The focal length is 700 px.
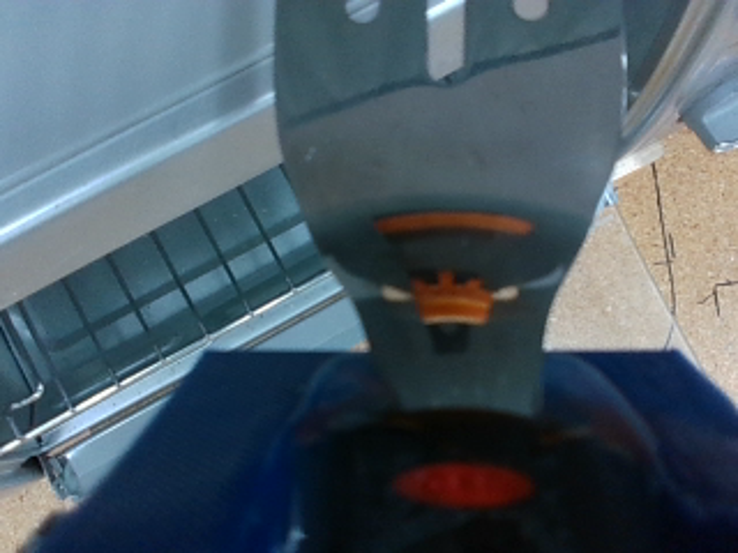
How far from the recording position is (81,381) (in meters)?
0.26

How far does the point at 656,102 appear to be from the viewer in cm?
27.1

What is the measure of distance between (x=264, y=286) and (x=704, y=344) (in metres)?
0.27

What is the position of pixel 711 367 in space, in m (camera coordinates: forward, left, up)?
(0.398, -0.185, -0.052)

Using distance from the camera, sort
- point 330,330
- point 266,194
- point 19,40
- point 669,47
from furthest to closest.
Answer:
1. point 330,330
2. point 266,194
3. point 669,47
4. point 19,40

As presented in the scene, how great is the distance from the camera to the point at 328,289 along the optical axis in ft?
1.03

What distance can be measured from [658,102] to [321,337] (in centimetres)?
17.2

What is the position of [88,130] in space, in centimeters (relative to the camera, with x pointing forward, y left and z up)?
(15.1, 6.2, 3.1)

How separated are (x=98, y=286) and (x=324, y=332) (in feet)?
0.34

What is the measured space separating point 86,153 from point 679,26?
7.15 inches

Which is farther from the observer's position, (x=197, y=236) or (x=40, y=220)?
(x=197, y=236)

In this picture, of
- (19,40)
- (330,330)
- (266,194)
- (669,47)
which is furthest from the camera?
(330,330)

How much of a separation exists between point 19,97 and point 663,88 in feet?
0.70

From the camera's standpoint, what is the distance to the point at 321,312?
321 mm

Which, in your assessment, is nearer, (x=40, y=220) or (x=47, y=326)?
(x=40, y=220)

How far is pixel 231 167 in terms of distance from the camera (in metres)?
0.17

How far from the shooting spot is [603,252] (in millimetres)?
403

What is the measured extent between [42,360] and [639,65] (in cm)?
24.3

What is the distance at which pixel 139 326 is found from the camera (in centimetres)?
26.2

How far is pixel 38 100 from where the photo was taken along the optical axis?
15.1cm

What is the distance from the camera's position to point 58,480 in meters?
0.31

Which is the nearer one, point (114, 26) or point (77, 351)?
point (114, 26)

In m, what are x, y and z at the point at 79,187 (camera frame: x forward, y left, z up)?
(0.152, 0.065, 0.019)
